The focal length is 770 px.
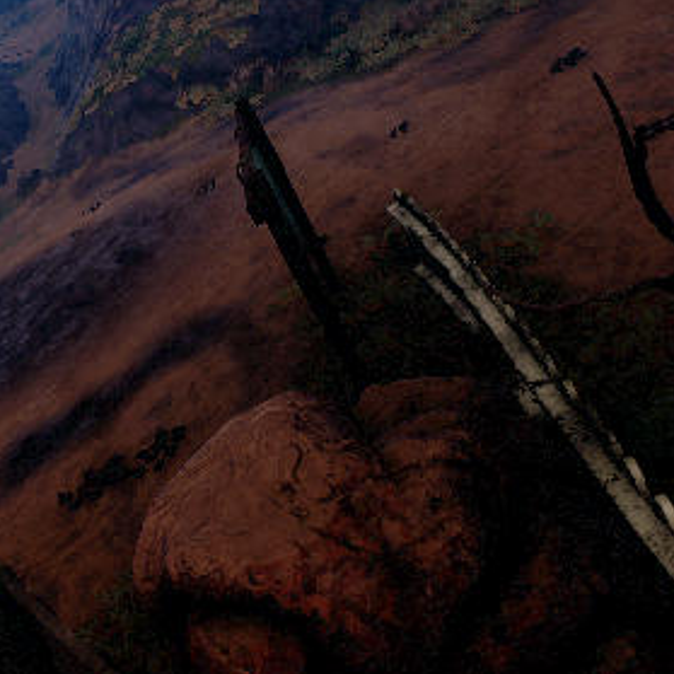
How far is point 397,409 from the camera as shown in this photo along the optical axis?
15.1 feet

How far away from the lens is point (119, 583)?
245 inches

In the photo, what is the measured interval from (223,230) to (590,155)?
601 cm

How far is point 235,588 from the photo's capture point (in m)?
3.06

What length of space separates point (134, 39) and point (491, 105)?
17.4 m

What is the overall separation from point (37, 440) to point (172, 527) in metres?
6.49

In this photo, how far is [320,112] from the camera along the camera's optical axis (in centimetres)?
1649

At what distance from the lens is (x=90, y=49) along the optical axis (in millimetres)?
30183

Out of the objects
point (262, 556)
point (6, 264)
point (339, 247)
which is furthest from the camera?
point (6, 264)

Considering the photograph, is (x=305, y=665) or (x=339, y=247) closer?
(x=305, y=665)

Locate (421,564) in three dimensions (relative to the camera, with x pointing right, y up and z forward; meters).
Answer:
(0.32, -0.92, 3.16)

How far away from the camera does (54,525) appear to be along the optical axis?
23.7ft

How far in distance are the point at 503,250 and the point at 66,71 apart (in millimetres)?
33207

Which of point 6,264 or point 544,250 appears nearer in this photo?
point 544,250

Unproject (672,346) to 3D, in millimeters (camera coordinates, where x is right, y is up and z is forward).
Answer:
(2269, -105, 5950)

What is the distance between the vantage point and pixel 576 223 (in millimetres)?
8049

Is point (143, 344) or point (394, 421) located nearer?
point (394, 421)

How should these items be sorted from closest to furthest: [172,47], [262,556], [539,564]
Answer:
[262,556] → [539,564] → [172,47]

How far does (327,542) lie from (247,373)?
5310mm

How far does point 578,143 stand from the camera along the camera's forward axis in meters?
9.54

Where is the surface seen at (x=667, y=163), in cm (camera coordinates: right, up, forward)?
(304, 160, 826)

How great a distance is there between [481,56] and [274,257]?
579cm

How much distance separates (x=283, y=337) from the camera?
8.64 meters
